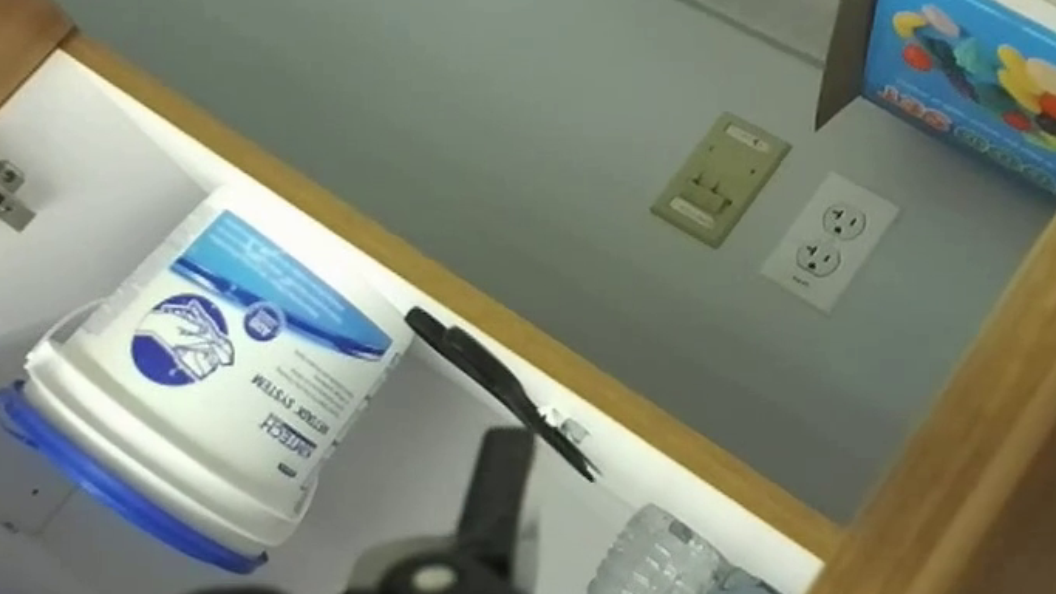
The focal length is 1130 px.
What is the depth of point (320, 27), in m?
1.120
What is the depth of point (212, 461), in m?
0.664
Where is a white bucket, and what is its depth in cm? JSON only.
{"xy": [206, 385], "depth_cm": 66.5}
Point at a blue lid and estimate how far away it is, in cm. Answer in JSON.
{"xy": [33, 432], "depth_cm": 65.2}
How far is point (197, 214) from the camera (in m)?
0.717
